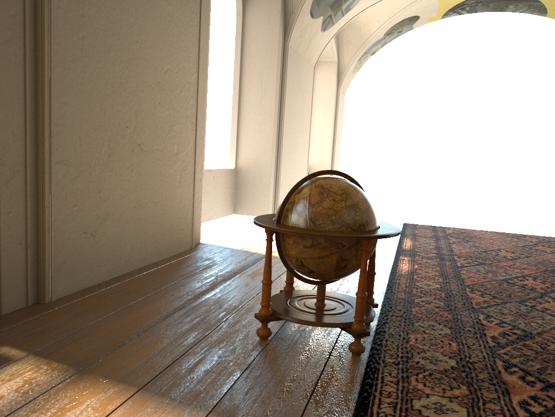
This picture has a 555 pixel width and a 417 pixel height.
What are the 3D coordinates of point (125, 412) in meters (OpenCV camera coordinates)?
(-0.89, 1.14, 2.82)

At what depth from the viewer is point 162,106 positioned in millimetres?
6338

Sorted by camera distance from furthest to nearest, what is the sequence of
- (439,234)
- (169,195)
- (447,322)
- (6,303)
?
1. (439,234)
2. (169,195)
3. (447,322)
4. (6,303)

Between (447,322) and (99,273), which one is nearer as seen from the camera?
(447,322)

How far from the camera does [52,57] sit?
14.4 feet

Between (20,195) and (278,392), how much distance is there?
2917mm

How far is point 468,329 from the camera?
4524mm

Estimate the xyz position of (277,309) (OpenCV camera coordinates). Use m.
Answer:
(0.00, 0.78, 4.11)

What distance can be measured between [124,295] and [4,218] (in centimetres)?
139

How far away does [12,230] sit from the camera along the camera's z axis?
427 cm

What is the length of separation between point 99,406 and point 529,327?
13.0 ft

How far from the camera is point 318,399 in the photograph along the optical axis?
3.10 m

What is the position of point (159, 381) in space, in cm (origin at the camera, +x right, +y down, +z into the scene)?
(-79, 109, 321)

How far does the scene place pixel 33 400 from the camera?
288 centimetres

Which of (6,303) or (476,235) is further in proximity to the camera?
(476,235)

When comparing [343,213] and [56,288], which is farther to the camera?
[56,288]

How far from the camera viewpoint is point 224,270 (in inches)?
247

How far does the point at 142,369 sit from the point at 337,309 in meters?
1.72

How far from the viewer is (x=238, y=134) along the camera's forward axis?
38.5 ft

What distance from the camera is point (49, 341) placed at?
12.3 ft

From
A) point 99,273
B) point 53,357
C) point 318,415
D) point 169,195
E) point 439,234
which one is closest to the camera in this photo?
point 318,415

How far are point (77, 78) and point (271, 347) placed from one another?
10.5 feet

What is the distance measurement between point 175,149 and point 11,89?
9.17 feet
